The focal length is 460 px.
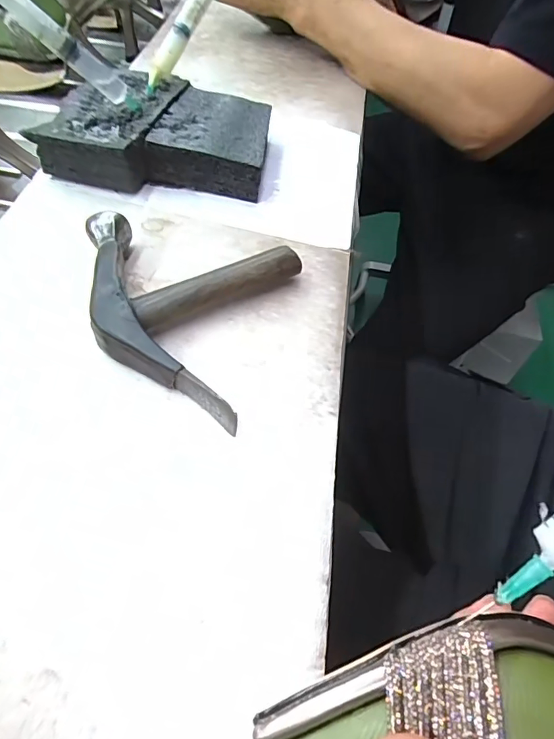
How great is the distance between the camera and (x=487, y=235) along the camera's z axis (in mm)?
662

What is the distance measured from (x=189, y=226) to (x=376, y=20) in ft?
1.053

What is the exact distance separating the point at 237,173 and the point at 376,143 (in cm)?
54.1

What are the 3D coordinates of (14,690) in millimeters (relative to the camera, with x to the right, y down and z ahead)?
(-100, 123, 175)

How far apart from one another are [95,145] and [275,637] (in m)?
0.329

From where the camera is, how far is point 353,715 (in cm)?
13.2

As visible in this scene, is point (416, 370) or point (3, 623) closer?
point (3, 623)

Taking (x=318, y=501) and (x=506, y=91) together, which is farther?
(x=506, y=91)

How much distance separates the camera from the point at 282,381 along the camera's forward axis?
261mm

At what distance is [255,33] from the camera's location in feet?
1.852

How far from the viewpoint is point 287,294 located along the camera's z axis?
301mm

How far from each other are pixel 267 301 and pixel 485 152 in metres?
0.347

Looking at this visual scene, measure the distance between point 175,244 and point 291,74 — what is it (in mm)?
302

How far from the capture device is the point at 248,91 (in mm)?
466

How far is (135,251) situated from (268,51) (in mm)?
369

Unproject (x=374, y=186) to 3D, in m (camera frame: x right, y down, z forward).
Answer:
(0.190, -0.356, 0.890)

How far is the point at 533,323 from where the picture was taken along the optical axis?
0.900 meters

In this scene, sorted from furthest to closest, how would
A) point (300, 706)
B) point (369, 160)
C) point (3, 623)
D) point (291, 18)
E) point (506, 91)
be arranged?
point (369, 160) → point (291, 18) → point (506, 91) → point (3, 623) → point (300, 706)

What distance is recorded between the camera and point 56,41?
0.317 m

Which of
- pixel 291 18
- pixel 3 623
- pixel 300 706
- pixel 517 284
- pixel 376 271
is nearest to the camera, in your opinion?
pixel 300 706

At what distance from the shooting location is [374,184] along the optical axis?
88.5cm

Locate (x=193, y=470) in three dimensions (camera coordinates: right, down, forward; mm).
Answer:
(-42, 51, 231)

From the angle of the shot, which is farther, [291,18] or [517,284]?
[517,284]
